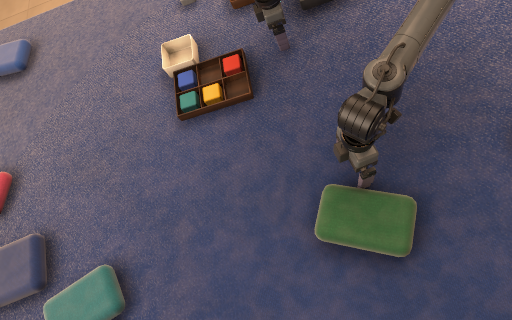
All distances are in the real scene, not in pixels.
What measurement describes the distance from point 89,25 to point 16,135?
1.512 ft

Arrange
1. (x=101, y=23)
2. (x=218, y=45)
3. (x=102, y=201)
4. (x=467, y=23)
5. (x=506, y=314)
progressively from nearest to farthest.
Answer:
(x=506, y=314), (x=467, y=23), (x=102, y=201), (x=218, y=45), (x=101, y=23)

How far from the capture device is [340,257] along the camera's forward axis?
83.3 cm

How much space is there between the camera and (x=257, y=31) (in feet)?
3.759

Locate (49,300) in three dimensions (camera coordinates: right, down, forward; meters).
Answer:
(-0.509, 0.346, 0.949)

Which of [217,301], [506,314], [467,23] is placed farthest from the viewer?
[467,23]

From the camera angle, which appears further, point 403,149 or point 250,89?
point 250,89

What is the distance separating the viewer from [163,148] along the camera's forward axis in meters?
1.082

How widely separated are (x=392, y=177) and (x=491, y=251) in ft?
0.776

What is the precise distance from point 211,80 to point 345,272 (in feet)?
2.112

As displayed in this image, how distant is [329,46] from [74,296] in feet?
2.990

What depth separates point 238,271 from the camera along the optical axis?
88.6cm

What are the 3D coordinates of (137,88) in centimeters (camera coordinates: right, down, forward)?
(-36.9, -22.3, 119.9)

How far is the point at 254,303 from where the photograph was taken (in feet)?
2.785

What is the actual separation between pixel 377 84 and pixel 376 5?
0.505 m

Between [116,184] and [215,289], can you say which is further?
[116,184]

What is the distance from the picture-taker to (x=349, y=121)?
0.682m

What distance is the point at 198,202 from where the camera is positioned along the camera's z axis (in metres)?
0.985

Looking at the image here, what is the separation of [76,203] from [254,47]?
68.0 centimetres

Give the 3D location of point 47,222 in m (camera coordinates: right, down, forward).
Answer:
(-0.596, 0.179, 1.100)

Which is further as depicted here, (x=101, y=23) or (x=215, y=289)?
(x=101, y=23)

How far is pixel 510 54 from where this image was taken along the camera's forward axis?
89.6 cm

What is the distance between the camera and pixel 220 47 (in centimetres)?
116.4
